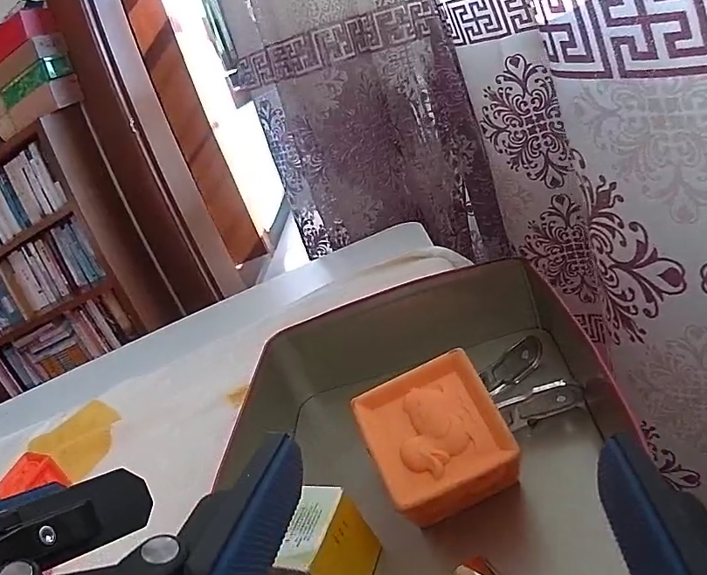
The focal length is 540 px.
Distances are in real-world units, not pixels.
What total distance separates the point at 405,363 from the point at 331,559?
17.8 centimetres

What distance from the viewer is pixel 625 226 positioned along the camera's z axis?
8.90 inches

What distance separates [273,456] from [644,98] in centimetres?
18.7

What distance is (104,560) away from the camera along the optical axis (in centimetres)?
30.2

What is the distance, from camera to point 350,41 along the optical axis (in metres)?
0.559

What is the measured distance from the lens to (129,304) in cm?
150.2

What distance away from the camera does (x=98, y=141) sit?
1480 millimetres

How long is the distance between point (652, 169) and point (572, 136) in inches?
1.85

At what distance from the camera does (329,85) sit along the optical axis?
568mm

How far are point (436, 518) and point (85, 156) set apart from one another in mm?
1545

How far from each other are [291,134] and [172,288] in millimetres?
1187

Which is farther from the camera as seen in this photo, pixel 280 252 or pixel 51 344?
pixel 280 252

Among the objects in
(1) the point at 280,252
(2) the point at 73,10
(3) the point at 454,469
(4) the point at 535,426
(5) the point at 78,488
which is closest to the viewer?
(5) the point at 78,488

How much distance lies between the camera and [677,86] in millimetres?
168

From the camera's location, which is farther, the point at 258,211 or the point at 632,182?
the point at 258,211

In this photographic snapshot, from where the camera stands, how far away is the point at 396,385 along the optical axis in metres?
0.225

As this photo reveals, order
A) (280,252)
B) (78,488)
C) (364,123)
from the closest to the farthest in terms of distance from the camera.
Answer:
(78,488)
(364,123)
(280,252)

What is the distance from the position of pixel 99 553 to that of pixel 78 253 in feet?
4.527

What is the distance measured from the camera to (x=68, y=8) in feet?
4.222

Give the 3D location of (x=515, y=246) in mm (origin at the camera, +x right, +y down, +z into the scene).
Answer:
(191, -49, 618)

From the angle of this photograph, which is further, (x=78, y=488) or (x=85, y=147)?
(x=85, y=147)

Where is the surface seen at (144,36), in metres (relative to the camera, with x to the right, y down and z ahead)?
(-1.093, -1.240, 2.345)

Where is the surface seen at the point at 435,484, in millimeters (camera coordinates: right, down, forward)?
(30, 77, 198)
